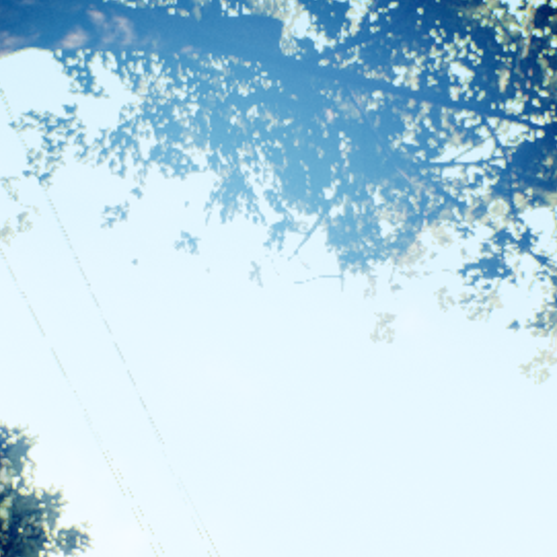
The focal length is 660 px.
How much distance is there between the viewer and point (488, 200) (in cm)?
1116

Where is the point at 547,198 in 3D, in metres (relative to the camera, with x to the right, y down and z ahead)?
(3.77, -1.12, 9.58)

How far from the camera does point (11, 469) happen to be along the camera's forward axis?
7210 centimetres

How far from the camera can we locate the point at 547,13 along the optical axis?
936 cm

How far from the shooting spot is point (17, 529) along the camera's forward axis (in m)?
72.2

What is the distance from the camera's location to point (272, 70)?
9015mm

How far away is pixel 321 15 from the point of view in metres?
9.68

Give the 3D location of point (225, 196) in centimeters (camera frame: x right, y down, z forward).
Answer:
(-114, -167, 1347)

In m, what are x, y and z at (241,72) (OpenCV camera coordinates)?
(-0.75, -3.88, 12.59)

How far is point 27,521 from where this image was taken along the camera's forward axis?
242 feet

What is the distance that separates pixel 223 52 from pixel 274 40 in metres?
2.32

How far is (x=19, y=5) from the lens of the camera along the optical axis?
15.8 feet

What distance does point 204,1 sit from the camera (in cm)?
683

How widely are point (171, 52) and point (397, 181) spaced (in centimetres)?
387
